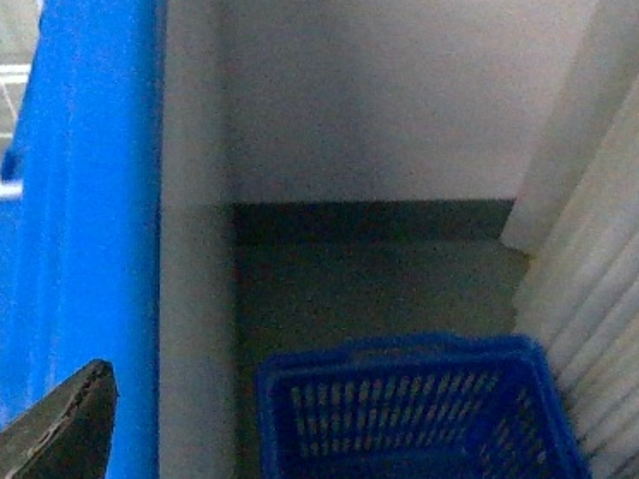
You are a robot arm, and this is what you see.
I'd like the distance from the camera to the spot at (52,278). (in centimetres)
Maybe 19.7 centimetres.
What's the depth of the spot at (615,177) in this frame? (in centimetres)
Roughly 67.7 centimetres from the viewpoint.
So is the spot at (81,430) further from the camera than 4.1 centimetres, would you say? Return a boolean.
True
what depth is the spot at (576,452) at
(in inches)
Maybe 25.5 inches.
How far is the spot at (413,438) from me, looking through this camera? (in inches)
Around 31.9 inches.
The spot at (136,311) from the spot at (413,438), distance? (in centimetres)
That's roughly 67.5 centimetres.
